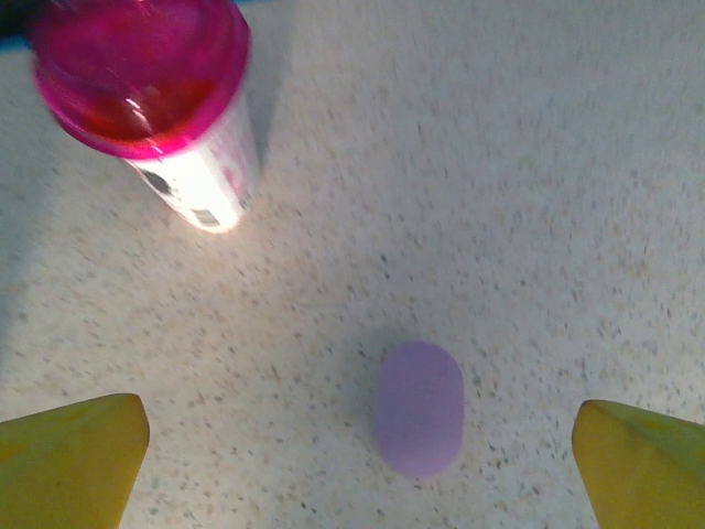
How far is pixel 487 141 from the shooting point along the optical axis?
11.27 inches

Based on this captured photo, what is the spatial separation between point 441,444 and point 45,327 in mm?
227

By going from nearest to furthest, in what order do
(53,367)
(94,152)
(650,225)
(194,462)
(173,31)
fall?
(173,31)
(194,462)
(53,367)
(650,225)
(94,152)

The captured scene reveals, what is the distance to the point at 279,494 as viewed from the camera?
20.0 cm

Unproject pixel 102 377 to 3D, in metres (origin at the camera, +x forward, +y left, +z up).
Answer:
(0.228, 0.134, -0.061)

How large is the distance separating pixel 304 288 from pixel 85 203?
0.16 meters

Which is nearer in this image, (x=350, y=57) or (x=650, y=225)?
(x=650, y=225)

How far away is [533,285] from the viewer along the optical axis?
0.24 m

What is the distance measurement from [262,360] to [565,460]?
6.18 inches

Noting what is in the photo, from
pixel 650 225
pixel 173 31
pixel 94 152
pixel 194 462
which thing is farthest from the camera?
pixel 94 152

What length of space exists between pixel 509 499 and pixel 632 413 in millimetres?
141

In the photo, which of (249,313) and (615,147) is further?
(615,147)

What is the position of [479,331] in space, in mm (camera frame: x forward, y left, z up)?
(230, -68, -36)

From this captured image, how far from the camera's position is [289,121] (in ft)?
0.99

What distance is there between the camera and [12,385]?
229 millimetres

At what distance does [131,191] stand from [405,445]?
0.761ft

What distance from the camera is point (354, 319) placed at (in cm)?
23.6

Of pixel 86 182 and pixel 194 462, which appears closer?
pixel 194 462

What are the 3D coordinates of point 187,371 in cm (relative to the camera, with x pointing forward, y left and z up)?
(22.8, 8.8, -5.8)

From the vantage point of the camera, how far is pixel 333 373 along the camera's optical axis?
224mm

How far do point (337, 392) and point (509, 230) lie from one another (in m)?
0.14

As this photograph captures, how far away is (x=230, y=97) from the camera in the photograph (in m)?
0.18

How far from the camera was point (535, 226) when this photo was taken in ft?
0.84
